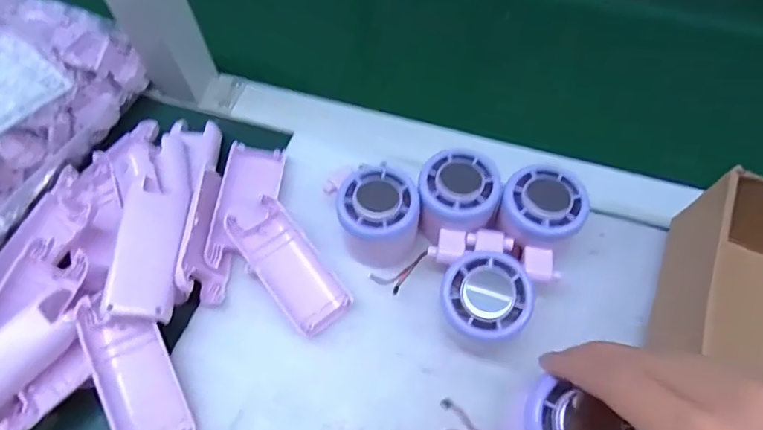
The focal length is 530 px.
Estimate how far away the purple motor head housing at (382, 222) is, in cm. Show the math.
Edge pixels: (380, 164), (380, 268)
Actual size ≈ 7.3 cm
Size in the image = 268 − 164 = 104 px
Distance from the camera = focal length × actual size / size in the image = 530 × 7.3 / 104 = 37.2 cm
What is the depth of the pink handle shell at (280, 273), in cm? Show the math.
Edge pixels: (229, 212), (320, 331)
Actual size ≈ 10.7 cm
Size in the image = √((320 − 229)² + (331 − 212)²) = 150 px
Distance from the camera = focal length × actual size / size in the image = 530 × 10.7 / 150 = 37.8 cm
